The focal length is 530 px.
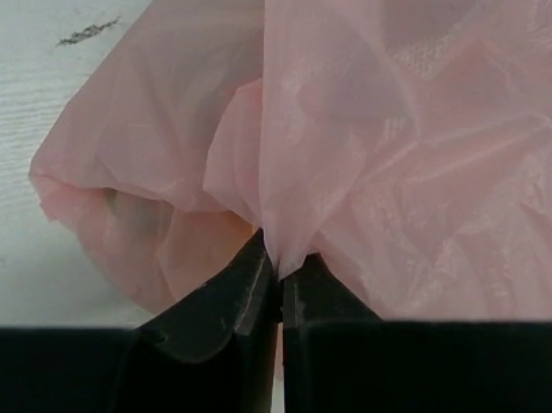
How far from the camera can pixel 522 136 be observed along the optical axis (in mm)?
172

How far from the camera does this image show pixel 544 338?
0.110ft

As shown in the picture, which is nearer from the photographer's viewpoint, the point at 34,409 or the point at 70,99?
the point at 34,409

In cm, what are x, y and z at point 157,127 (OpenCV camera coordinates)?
(-4.9, -3.3, 22.4)

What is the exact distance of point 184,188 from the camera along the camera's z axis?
0.706 ft

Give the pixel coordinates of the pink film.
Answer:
[419, 87]

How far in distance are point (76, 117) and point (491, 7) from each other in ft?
0.566

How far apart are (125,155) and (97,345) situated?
194 millimetres

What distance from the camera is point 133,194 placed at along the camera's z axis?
9.28 inches

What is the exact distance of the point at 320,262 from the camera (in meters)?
0.112

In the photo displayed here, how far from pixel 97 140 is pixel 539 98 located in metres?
0.174

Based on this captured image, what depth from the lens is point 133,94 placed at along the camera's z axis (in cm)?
22.9

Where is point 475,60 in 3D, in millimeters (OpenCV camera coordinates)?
(68, -50, 175)

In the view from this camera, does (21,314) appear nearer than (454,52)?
No

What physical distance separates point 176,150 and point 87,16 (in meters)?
0.077

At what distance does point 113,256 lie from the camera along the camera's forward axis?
0.774 feet

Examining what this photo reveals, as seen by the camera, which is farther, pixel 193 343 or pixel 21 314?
pixel 21 314

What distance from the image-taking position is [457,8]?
0.585 feet
